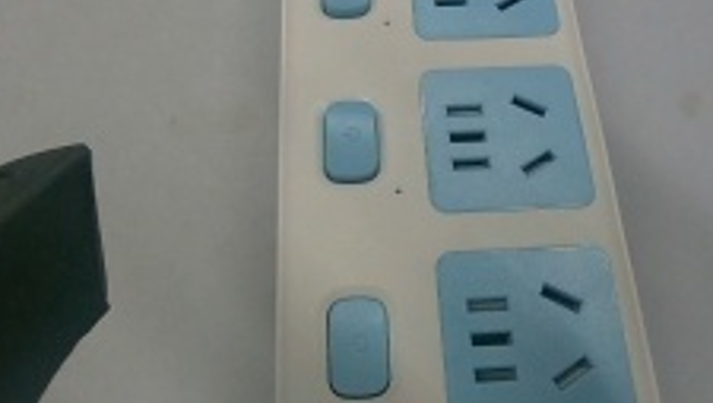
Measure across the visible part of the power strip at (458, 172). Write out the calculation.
True size ~ 6.9 cm
Endpoints: (280, 172), (610, 172)
Size in pixels = 610 - 280 = 330 px
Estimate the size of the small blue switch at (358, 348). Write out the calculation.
True size ~ 1.7 cm
Endpoints: (358, 299), (358, 398)
Size in pixels = 398 - 299 = 99 px
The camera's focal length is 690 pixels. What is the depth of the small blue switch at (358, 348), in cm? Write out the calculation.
Distance from the camera = focal length * true size / size in pixels = 690 * 1.7 / 99 = 11.8 cm
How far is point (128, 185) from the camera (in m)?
0.174
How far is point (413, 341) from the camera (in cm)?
12.9
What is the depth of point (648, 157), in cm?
17.8
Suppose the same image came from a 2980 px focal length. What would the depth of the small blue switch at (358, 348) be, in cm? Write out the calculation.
Distance from the camera = focal length * true size / size in pixels = 2980 * 1.7 / 99 = 51.2 cm
